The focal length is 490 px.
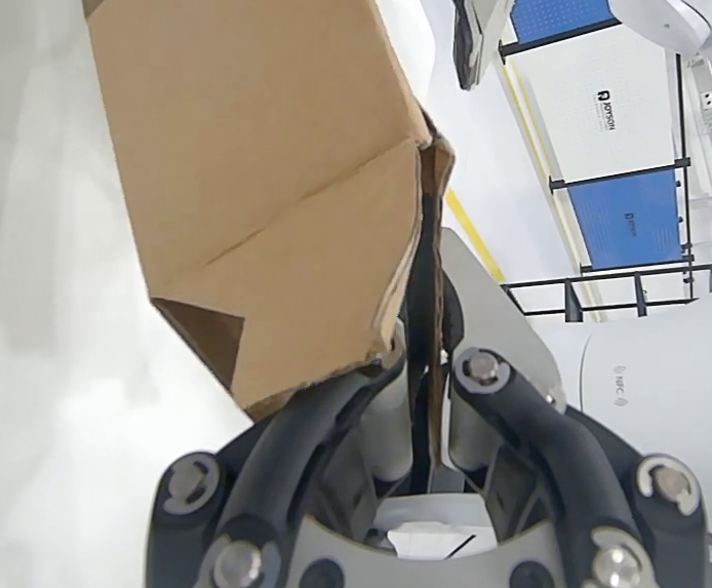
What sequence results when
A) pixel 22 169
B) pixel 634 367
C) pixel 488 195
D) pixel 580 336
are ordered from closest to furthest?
pixel 22 169 → pixel 634 367 → pixel 580 336 → pixel 488 195

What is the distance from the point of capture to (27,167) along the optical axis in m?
0.22

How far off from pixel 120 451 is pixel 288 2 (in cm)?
21.7

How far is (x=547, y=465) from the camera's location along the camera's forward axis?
2.83 inches

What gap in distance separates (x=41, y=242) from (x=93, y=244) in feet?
0.07

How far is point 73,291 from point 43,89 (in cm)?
9.0

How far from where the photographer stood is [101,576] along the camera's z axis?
0.775 ft

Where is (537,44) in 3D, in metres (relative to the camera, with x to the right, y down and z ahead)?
(1.195, -1.664, 2.987)

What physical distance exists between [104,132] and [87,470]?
155 mm

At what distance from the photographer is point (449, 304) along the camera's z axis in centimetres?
10.6

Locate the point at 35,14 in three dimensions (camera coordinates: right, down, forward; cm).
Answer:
(-14.3, -12.3, 22.0)

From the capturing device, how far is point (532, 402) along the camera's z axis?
81 millimetres

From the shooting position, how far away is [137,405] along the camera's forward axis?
0.849 feet

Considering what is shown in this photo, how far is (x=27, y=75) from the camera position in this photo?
218 mm

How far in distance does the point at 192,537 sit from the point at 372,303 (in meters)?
0.04

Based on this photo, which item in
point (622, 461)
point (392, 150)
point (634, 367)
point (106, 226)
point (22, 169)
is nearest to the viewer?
point (622, 461)

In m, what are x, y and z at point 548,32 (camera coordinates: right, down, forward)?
(1.241, -1.707, 2.895)

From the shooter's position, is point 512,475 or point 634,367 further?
point 634,367

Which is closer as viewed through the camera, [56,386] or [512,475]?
[512,475]

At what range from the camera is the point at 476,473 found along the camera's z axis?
3.73 inches

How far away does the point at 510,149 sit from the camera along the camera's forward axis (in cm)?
311.4

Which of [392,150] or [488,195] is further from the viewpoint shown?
[488,195]

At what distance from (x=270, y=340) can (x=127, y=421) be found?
0.19m
